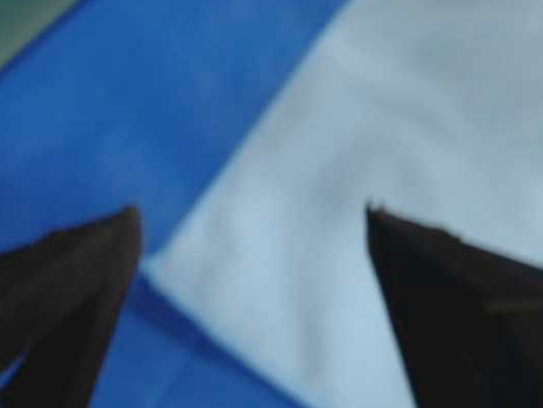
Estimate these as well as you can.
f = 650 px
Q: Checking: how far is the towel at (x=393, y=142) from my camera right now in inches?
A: Estimated at 13 in.
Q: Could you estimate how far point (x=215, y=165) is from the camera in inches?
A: About 12 in from the camera.
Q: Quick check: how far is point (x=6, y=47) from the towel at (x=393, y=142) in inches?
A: Around 8 in.
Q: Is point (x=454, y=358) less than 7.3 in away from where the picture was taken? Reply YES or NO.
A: YES
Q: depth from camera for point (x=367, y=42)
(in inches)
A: Maybe 14 in.
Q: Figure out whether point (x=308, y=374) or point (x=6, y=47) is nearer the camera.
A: That would be point (x=308, y=374).
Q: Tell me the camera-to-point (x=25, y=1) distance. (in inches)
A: Somewhere near 13 in.
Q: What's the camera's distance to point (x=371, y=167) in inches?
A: 12 in.
